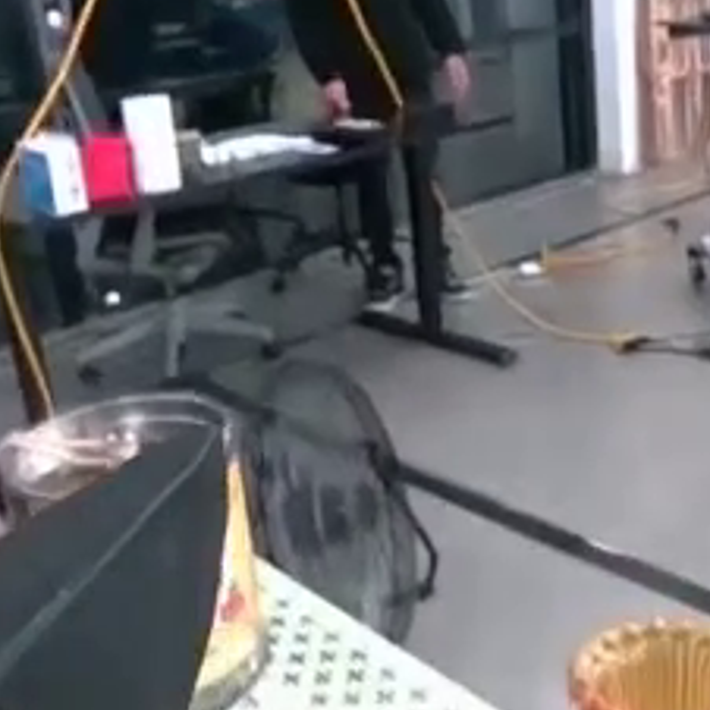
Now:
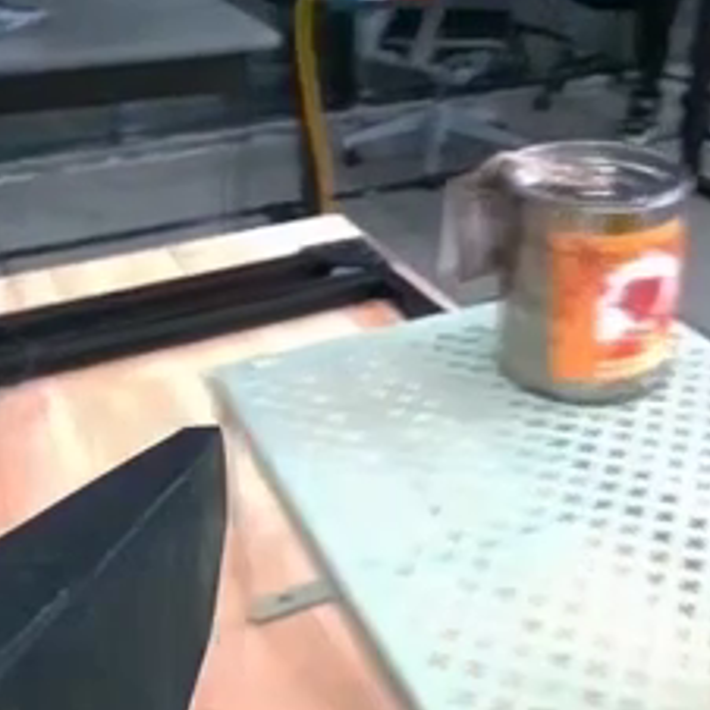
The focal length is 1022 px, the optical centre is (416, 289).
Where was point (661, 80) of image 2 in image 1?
[394, 243]
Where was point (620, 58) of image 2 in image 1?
[347, 229]
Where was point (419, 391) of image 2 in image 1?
out of view
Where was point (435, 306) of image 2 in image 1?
hidden
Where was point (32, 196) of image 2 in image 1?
out of view
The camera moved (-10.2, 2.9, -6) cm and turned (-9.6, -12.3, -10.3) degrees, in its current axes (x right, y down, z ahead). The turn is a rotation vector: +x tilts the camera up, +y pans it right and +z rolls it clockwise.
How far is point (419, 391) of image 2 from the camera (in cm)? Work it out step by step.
Same point in image 1: out of view, so can't triangulate
Depth: about 44.0 cm
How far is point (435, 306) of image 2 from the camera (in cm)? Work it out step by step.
Same point in image 1: hidden, so can't triangulate
Depth: about 78.1 cm
